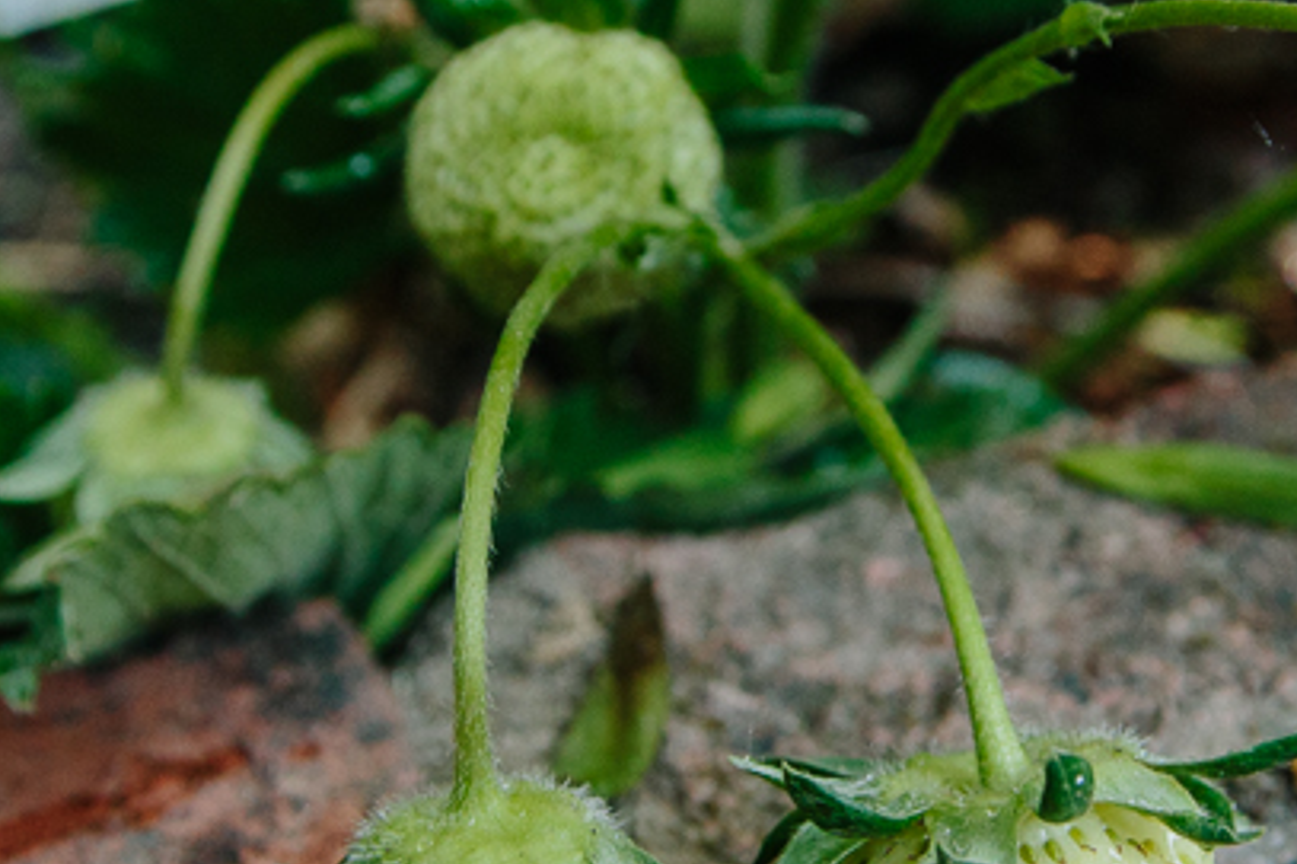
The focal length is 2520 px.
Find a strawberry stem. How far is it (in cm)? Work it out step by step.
Pixel: (482, 524)
Edge pixels: (450, 798), (546, 263)
Apparent span = sqrt((546 - 450)**2 + (798 - 263)**2) = 544 px
Physical span ~ 3.0 cm
Distance from the camera = focal length * physical span / apparent span = 2520 * 3.0 / 544 = 13.9 cm
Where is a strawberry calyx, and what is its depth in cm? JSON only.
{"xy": [992, 808], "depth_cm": 13.3}
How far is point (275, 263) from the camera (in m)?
0.205
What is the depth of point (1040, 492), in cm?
18.9
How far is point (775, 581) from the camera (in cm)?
18.1
